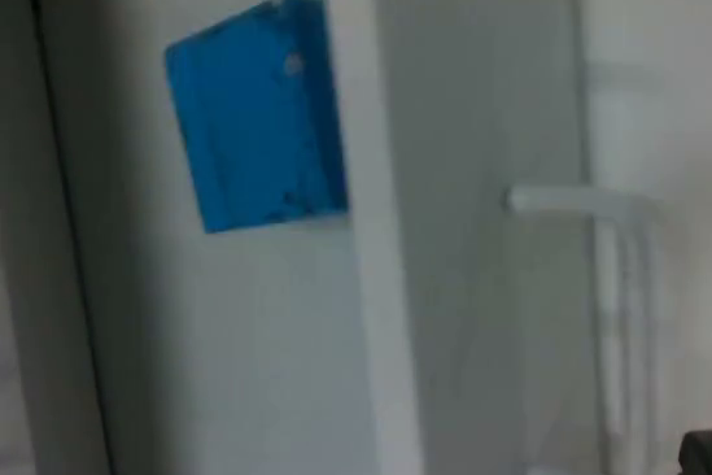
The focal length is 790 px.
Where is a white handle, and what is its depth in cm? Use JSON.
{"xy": [637, 339], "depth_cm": 20.2}
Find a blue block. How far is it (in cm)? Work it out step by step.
Location: (257, 113)
Opposite edges: (241, 14), (269, 225)
Size in pixels = sqrt((269 - 241)**2 + (225 - 14)**2) = 213 px
Physical size ~ 5.2 cm
Distance = focal length * physical size / size in pixels = 790 * 5.2 / 213 = 19.3 cm
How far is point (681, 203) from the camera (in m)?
0.188
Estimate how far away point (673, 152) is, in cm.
18.8
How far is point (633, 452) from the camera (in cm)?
20.8
